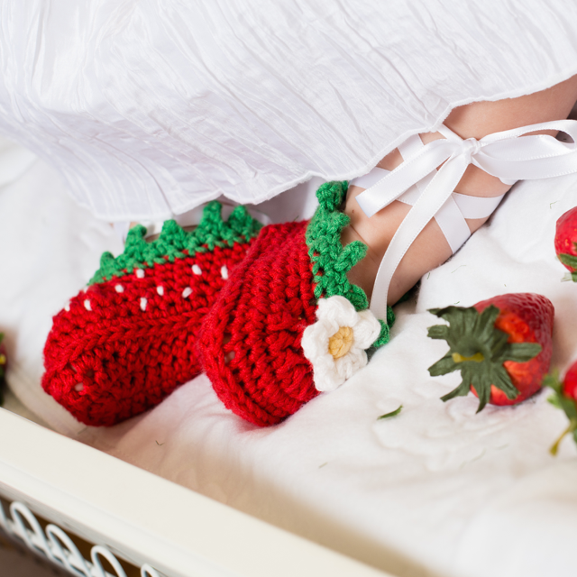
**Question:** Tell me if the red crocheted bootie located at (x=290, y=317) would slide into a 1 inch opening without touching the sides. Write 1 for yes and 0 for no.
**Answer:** 0

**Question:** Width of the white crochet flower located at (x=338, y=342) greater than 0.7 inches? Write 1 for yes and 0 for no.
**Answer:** 1

